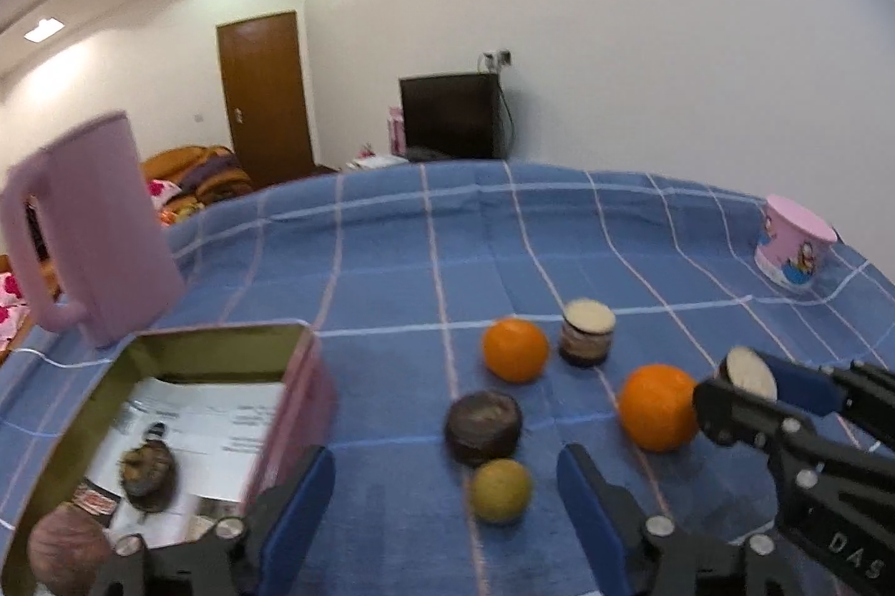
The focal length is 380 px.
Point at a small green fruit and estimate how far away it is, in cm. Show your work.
Pixel: (500, 490)
Edges: (468, 491), (532, 491)
Size in pixels = 532 - 468 = 64 px
True size ~ 2.6 cm
Distance from the camera = focal length * true size / size in pixels = 380 * 2.6 / 64 = 15.4 cm
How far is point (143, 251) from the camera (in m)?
0.275
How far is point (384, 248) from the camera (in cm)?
34.6
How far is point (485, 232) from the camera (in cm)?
35.2
